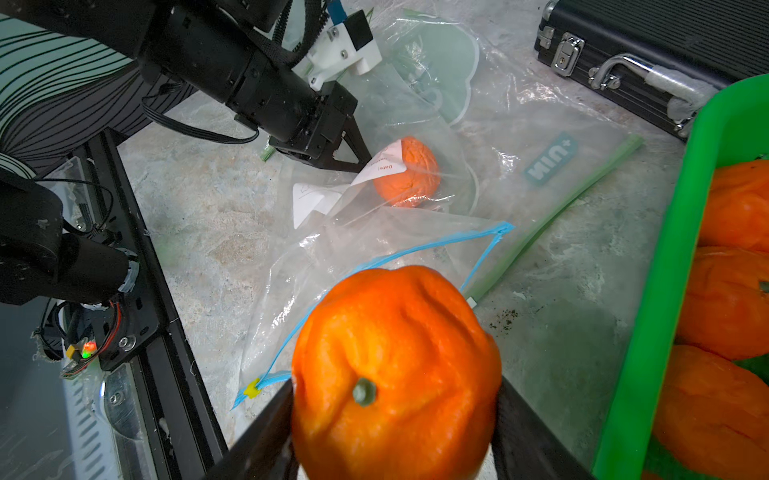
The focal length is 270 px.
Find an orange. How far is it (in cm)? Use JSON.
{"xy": [396, 367], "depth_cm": 7.3}
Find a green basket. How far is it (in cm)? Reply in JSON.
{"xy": [618, 462], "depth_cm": 12.9}
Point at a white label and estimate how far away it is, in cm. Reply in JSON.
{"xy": [385, 164], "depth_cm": 25.3}
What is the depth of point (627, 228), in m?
0.261
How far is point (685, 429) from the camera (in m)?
0.158
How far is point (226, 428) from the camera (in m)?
0.249
